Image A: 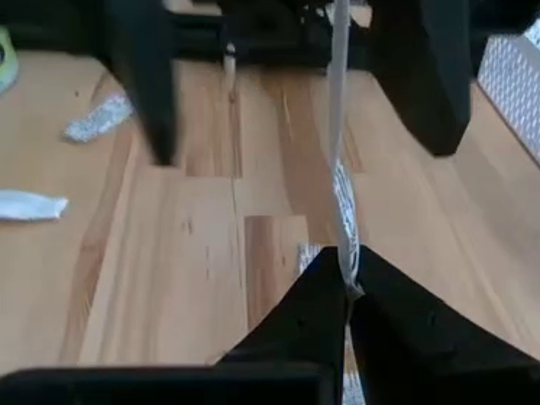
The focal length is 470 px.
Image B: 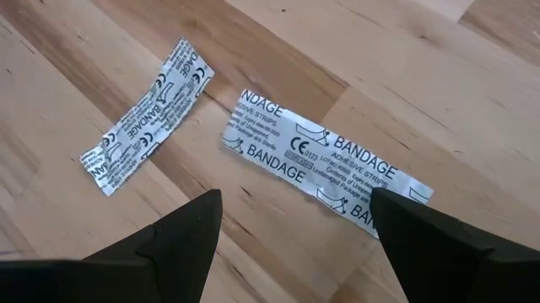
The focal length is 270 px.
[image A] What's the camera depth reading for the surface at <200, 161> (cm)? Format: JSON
{"answer_cm": 37.6}

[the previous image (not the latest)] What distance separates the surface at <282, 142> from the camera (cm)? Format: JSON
{"answer_cm": 40.3}

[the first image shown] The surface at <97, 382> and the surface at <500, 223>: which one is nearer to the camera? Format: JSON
{"answer": "surface at <97, 382>"}

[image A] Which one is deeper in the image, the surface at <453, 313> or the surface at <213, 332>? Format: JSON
{"answer": "surface at <213, 332>"}

